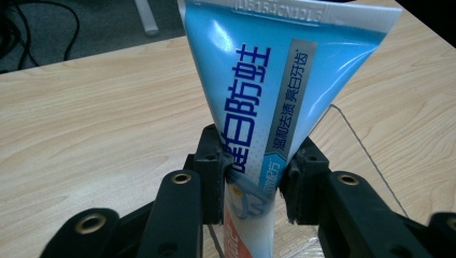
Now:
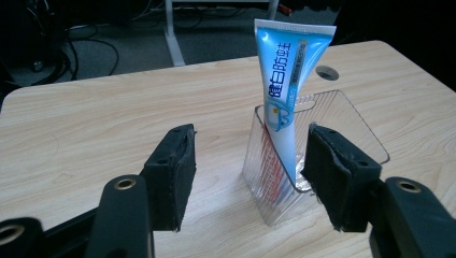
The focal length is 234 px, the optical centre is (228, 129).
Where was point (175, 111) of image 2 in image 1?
[107, 121]
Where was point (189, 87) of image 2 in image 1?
[129, 82]
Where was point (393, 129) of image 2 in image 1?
[399, 124]
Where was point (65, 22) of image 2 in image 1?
out of view
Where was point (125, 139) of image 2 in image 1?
[29, 174]
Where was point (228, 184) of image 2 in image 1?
hidden
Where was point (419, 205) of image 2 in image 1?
on the gripper
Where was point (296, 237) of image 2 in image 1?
out of view
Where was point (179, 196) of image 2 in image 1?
on the gripper
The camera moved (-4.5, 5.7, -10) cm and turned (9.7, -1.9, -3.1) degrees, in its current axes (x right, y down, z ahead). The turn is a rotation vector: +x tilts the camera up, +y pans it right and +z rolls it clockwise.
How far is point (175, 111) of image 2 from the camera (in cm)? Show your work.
Match in image 1: (107, 121)
Lens distortion: small
With the camera's turn undone = (107, 121) rotated by (-9.7, 1.9, 3.1) degrees = (116, 154)
Disparity in x = 116 - 175 = -59 px
Pixels from centre = 116 - 228 = -112 px
Depth = (focal length * move right - pixels from centre * move ahead) / disparity = (234 * (-4.5) - (-112) * (-10)) / (-59) = (-1053 - 1120) / (-59) = -2173 / (-59) = 36.8 cm
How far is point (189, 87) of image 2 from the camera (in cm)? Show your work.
Match in image 1: (129, 82)
Lens distortion: small
With the camera's turn undone = (129, 82) rotated by (-9.7, 1.9, 3.1) degrees = (142, 118)
Disparity in x = 142 - 189 = -47 px
Pixels from centre = 142 - 228 = -86 px
Depth = (focal length * move right - pixels from centre * move ahead) / disparity = (234 * (-4.5) - (-86) * (-10)) / (-47) = (-1053 - 860) / (-47) = -1913 / (-47) = 40.7 cm
